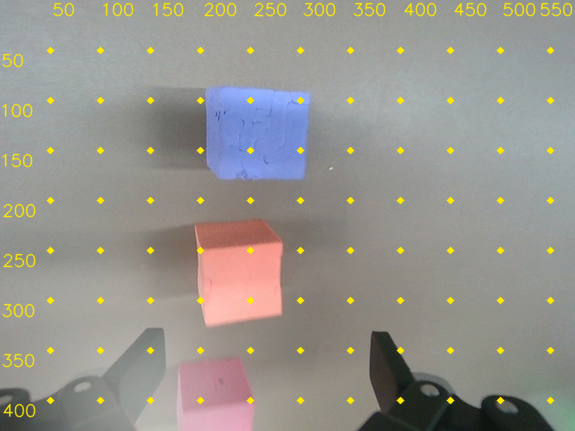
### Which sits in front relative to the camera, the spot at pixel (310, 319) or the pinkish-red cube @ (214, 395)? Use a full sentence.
Of the spot at pixel (310, 319) and the pinkish-red cube @ (214, 395), the camera is closer to the pinkish-red cube @ (214, 395).

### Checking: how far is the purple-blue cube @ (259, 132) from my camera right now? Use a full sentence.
Looking through the camera, the purple-blue cube @ (259, 132) is about 9.0 inches away.

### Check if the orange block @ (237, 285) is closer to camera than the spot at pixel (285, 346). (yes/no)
yes

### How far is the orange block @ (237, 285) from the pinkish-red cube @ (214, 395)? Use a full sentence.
The orange block @ (237, 285) and the pinkish-red cube @ (214, 395) are 4.4 inches apart.

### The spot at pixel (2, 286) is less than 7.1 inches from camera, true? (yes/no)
no

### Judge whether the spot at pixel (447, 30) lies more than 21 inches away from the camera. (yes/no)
no

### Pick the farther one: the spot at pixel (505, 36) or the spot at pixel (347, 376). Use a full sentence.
Of the spot at pixel (505, 36) and the spot at pixel (347, 376), the one farther from the camera is the spot at pixel (347, 376).

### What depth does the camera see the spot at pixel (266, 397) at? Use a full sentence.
The spot at pixel (266, 397) has a depth from the camera of 14.7 inches.

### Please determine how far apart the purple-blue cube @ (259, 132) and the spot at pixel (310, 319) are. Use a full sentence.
A straight line from the purple-blue cube @ (259, 132) to the spot at pixel (310, 319) would be 8.4 inches long.

